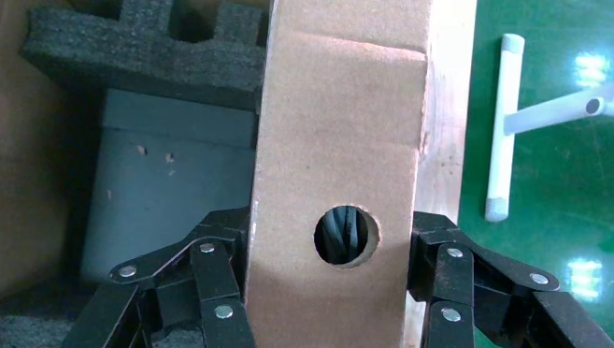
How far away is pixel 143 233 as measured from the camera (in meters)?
0.42

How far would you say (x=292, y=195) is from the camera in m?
0.12

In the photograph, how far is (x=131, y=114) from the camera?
416 millimetres

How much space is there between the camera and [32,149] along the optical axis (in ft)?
1.21

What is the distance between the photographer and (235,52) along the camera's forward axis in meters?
0.37

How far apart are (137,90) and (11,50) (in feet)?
0.35

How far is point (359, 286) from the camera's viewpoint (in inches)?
4.85

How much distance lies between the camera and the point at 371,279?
0.406ft

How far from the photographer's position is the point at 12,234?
1.164ft

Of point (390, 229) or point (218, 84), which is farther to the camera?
point (218, 84)

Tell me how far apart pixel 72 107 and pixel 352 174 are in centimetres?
39.9

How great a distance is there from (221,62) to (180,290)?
0.29 metres

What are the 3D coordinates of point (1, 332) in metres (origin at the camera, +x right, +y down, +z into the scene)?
(-0.253, 0.131, 0.326)

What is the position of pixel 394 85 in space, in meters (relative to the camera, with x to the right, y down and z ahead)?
(0.027, -0.027, 0.126)

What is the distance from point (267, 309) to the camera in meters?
0.12

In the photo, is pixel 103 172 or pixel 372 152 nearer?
pixel 372 152

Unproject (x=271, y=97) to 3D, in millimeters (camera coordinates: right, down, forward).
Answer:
(-11, -23, 123)

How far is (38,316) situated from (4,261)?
60 mm

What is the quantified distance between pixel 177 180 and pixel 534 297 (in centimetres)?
38.2

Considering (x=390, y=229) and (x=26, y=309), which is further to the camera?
(x=26, y=309)

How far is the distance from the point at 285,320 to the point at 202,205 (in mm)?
330
